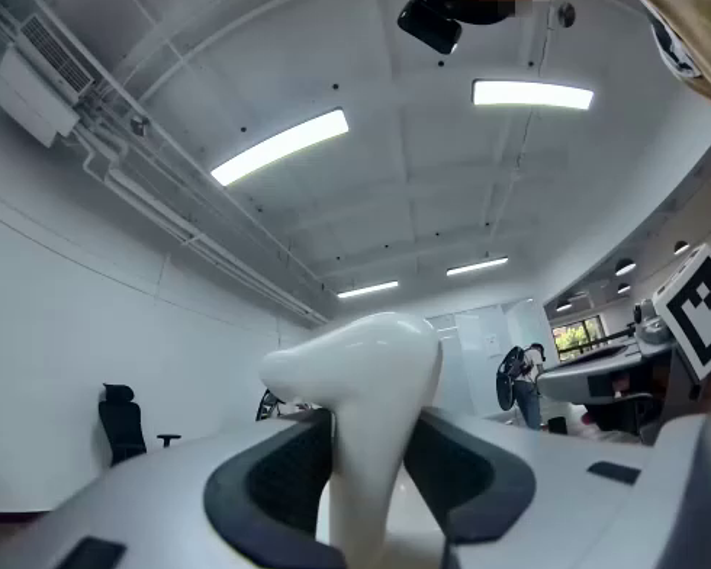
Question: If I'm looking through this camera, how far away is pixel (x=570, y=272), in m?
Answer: 3.265 metres

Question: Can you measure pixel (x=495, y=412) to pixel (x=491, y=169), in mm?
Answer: 4493 millimetres

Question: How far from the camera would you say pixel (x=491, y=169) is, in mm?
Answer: 2869 millimetres

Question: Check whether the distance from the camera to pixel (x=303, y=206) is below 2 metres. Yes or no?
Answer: No

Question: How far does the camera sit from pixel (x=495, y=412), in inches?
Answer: 136.9 inches

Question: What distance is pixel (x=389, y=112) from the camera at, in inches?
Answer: 86.1 inches

